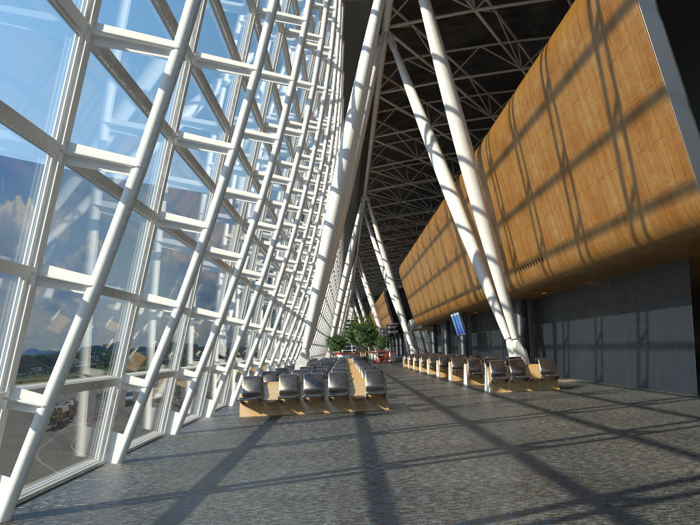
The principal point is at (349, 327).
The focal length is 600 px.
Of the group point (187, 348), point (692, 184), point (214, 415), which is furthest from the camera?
point (214, 415)

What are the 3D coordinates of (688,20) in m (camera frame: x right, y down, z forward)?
(7.51, -6.83, 13.38)

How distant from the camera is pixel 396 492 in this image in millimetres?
5648

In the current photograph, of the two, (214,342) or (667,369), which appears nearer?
(214,342)

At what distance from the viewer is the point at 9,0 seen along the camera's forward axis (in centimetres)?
438

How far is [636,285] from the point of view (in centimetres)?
1569

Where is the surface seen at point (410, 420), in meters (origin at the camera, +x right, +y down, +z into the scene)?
(1.11, 1.70, 11.04)

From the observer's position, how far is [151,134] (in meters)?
5.36

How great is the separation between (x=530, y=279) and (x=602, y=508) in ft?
48.7

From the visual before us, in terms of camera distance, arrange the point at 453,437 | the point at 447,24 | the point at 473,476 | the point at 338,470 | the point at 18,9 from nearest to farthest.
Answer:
the point at 18,9, the point at 473,476, the point at 338,470, the point at 453,437, the point at 447,24

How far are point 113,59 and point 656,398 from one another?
12005 mm

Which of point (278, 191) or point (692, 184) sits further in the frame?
point (278, 191)

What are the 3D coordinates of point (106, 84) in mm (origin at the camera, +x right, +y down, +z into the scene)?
(-2456, -2461, 6090)

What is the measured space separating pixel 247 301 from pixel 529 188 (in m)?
8.33

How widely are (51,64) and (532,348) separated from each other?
22.2m

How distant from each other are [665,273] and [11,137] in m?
13.9

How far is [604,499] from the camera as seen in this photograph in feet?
16.6

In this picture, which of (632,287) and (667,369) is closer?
(667,369)

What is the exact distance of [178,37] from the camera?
5.38 meters

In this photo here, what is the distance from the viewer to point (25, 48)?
4.67 meters

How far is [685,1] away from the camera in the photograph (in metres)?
12.6

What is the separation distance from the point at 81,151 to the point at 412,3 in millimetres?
26179

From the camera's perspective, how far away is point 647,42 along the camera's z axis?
32.2ft
